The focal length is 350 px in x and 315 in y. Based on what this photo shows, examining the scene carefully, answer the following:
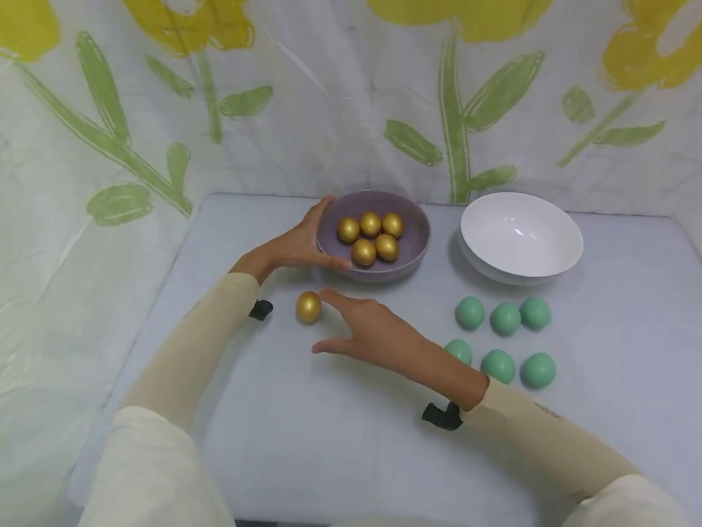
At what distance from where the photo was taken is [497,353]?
508 millimetres

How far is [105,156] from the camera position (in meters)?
0.481

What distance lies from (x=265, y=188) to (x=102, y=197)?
296 millimetres

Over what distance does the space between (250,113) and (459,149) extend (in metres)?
0.350

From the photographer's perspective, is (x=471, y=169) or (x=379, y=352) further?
(x=471, y=169)

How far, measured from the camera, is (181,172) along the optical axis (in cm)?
66.6

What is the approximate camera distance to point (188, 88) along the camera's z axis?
52.1cm

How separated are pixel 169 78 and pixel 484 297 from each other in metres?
0.621

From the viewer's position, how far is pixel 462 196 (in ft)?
2.270

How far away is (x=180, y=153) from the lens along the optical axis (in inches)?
25.17

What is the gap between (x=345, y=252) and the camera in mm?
643

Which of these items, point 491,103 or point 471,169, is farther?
point 471,169

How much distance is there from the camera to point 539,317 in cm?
55.2

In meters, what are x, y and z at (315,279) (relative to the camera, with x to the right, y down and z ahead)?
(-0.064, 0.032, 0.627)

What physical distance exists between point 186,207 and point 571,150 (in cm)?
70.2

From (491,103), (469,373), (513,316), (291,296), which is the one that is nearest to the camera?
(469,373)

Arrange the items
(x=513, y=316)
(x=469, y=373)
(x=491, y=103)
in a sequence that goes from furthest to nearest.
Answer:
(x=513, y=316), (x=491, y=103), (x=469, y=373)

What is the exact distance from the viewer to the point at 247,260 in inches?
20.34

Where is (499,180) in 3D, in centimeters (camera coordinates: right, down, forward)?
(27.8, -17.4, 63.8)

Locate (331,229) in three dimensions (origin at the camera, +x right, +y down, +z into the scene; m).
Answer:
(-0.035, -0.071, 0.651)

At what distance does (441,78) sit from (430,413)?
19.87 inches

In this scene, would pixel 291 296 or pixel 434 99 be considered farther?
pixel 291 296

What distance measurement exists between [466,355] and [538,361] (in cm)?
10.5
